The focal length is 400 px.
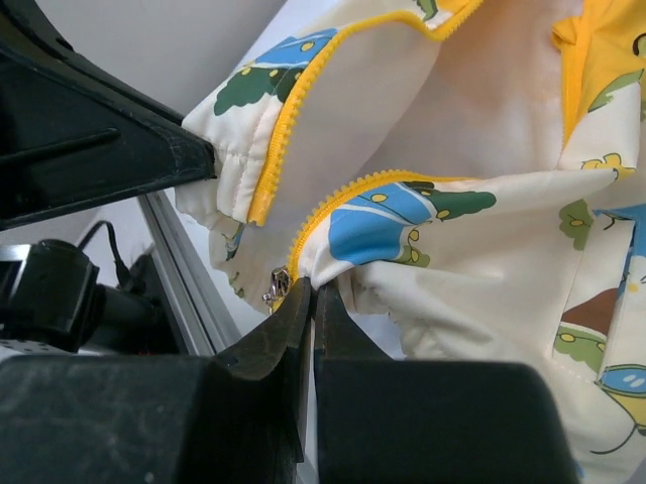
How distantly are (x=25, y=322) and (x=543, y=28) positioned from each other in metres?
0.422

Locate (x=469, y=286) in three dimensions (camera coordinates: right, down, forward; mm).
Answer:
(54, 19, 155)

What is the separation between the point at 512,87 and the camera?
0.860 feet

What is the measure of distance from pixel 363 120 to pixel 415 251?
7.3 cm

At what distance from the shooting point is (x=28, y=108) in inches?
5.65

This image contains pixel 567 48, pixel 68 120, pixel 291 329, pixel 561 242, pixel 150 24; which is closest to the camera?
pixel 291 329

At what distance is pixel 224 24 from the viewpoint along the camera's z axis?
0.562m

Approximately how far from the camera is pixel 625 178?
0.184 meters

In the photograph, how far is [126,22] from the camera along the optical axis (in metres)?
0.504

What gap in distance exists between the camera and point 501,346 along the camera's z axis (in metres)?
0.148

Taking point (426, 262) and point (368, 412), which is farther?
point (426, 262)

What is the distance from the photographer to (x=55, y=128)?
14.6 centimetres

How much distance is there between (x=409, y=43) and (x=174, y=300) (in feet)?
1.069

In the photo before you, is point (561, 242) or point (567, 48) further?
point (567, 48)

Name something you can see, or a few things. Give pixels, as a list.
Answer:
- metal zipper slider [273,282]

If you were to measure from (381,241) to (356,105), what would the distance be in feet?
0.236

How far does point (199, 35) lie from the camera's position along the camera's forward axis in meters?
0.553

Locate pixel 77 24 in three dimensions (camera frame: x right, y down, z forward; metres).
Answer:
(-0.312, -0.263, 0.479)
